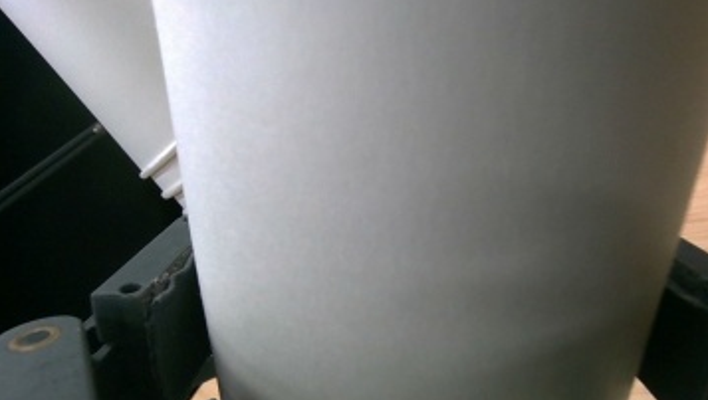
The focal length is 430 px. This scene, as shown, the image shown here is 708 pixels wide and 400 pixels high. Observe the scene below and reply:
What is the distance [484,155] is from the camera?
44 mm

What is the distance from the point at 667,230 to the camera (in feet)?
0.177

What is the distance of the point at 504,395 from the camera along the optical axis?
0.187 ft

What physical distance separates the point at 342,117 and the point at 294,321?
0.028 meters

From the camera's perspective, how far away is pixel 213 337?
0.071 meters

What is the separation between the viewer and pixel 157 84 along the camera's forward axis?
0.199 metres

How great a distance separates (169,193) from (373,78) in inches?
7.79

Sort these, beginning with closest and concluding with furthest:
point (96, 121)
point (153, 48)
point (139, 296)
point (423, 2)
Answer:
1. point (423, 2)
2. point (139, 296)
3. point (153, 48)
4. point (96, 121)

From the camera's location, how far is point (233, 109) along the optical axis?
0.163ft

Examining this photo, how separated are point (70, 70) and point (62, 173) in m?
1.222

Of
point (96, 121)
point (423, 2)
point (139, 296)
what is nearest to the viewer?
point (423, 2)

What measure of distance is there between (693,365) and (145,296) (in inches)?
3.39

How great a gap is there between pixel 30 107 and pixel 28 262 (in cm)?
41.4

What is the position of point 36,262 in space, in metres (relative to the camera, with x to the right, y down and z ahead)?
(-0.842, 0.166, 1.171)

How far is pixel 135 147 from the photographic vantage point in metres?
0.212

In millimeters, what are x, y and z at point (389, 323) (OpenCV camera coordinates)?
(4, 15, 53)

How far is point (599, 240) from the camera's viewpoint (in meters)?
0.050

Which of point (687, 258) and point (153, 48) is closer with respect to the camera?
point (687, 258)

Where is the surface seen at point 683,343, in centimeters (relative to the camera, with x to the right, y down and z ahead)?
(5.3, 2.3, 6.7)

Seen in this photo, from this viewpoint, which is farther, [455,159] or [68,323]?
[68,323]

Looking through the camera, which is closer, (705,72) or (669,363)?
(705,72)

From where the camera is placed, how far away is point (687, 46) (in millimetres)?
42

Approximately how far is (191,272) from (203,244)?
1.6cm
